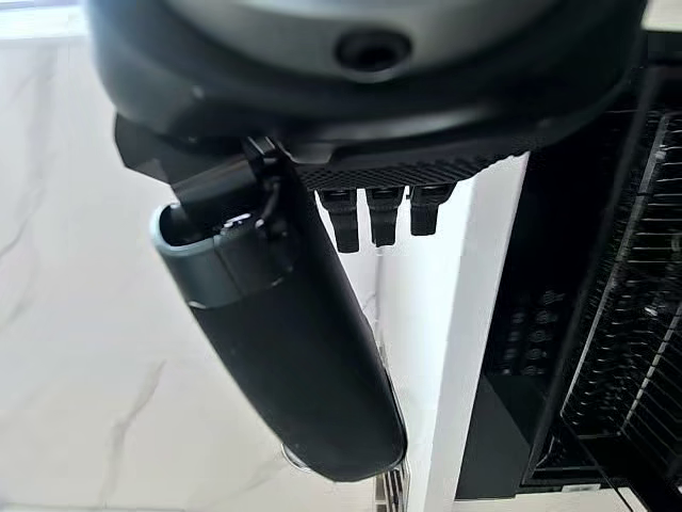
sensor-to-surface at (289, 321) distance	69 millimetres.
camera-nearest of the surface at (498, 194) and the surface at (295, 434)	The surface at (295, 434).
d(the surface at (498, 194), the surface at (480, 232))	35 millimetres.
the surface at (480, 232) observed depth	288 millimetres.
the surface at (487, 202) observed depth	278 millimetres.
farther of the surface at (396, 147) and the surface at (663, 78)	The surface at (663, 78).
